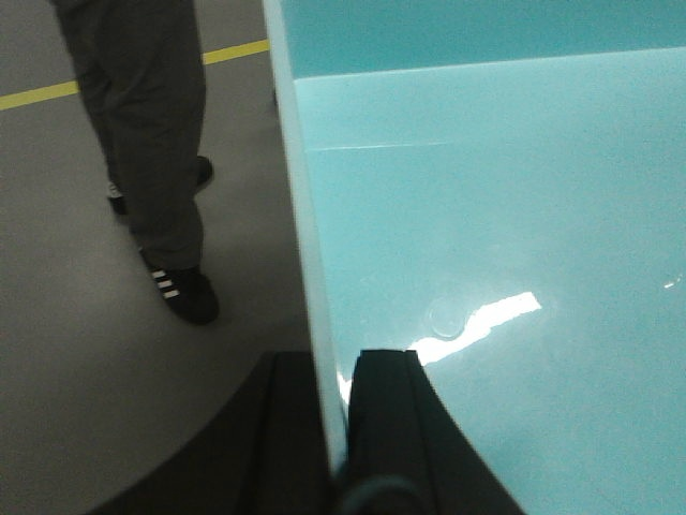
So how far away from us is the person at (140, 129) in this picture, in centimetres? It's roughly 88.8cm from the lens.
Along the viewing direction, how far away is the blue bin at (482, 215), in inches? Somewhere near 8.2in.
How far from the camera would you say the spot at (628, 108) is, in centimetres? Looks like 23.2cm.
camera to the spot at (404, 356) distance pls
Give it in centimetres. 10.7cm or so.
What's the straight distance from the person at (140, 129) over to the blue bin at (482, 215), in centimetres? Looks like 79.5cm.
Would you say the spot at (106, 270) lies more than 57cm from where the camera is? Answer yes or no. yes
